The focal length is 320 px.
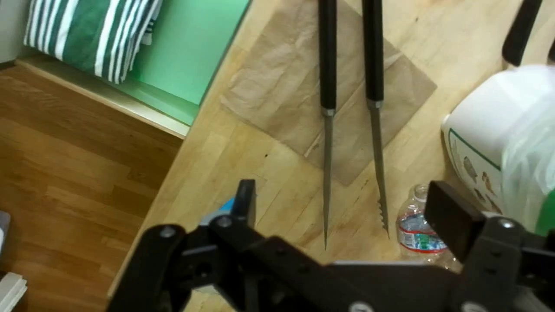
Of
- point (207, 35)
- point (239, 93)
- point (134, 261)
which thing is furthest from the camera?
point (207, 35)

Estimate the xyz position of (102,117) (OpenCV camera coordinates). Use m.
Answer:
(-0.733, -0.165, 1.315)

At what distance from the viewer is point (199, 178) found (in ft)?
1.36

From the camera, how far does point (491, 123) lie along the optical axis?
32.7 centimetres

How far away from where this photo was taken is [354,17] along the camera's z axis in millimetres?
345

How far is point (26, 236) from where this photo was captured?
1502 millimetres

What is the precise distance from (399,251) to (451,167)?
0.15 metres

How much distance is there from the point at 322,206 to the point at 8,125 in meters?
1.42

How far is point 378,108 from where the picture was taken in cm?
39.1

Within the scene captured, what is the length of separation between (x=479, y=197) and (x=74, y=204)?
1611 millimetres

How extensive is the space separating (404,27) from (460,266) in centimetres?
36.5

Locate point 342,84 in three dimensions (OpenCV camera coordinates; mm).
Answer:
(74, -86, 376)

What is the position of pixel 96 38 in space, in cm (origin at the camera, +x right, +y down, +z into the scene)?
(-33.9, -22.0, 58.9)

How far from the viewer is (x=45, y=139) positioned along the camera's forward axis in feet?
4.32

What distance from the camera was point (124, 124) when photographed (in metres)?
1.34

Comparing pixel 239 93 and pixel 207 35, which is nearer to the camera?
pixel 239 93

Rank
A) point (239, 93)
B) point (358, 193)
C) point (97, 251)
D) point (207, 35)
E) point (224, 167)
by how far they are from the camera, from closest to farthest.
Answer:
1. point (239, 93)
2. point (224, 167)
3. point (358, 193)
4. point (207, 35)
5. point (97, 251)

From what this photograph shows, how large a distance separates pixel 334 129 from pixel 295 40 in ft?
0.39

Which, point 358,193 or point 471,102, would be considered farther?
point 358,193

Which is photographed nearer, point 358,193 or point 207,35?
point 358,193

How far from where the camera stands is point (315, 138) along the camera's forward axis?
1.325ft

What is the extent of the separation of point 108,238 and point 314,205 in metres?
1.48

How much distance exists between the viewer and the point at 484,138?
0.33 metres
